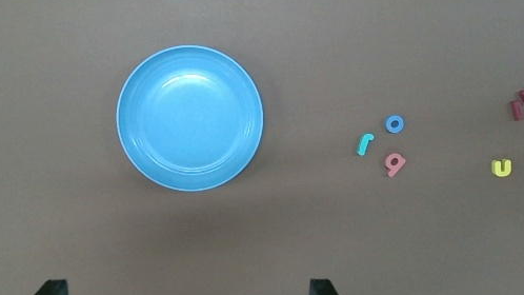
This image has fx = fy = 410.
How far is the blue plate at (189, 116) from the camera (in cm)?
55.4
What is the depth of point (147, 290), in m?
0.610
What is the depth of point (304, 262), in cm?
60.5
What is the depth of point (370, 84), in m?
0.567
